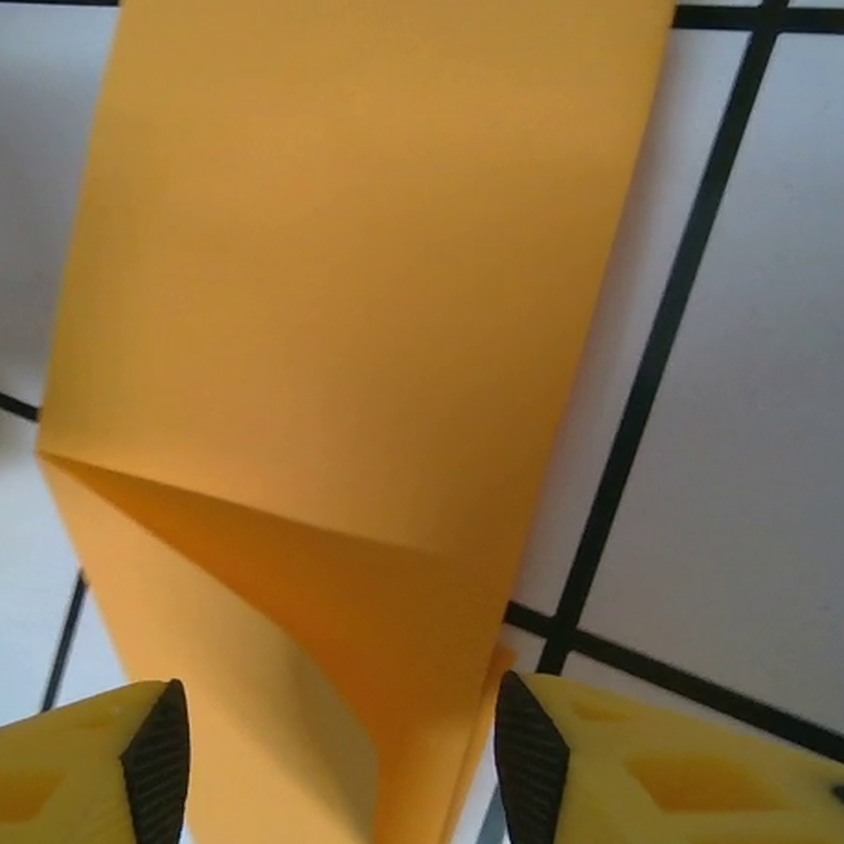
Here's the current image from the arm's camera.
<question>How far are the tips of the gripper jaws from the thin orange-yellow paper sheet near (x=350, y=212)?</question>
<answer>About 0.088 m straight-line.</answer>
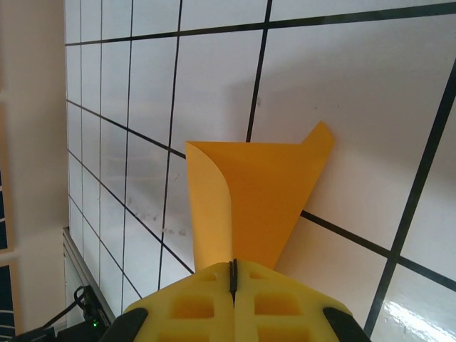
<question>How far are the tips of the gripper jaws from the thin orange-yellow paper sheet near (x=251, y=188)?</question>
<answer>About 0.046 m straight-line.</answer>
